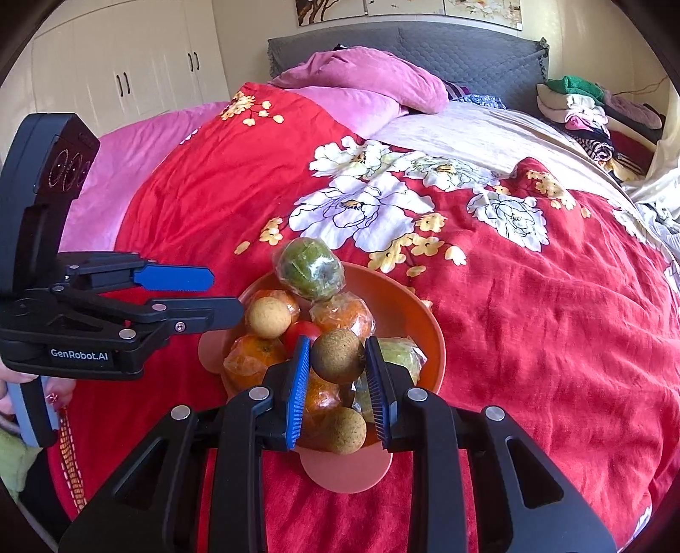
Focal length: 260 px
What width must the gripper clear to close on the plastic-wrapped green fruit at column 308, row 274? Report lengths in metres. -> 0.047 m
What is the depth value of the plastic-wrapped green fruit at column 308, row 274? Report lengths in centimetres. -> 16.1 cm
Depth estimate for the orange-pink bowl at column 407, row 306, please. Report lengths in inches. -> 6.6 in
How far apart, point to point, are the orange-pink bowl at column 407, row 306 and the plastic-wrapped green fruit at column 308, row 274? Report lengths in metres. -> 0.068 m
